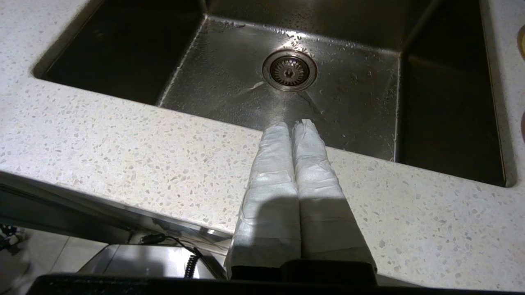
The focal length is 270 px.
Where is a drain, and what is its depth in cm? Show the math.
Position in the image: (288, 66)
Opposite edges: (263, 70), (316, 70)
Span in pixels = 316 − 263 = 53 px
True span ≈ 11.7 cm
Depth = focal length × true span / span in pixels = 270 × 11.7 / 53 = 59.6 cm
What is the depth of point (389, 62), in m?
0.582
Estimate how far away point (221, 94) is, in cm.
55.6
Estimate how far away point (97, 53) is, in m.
0.381
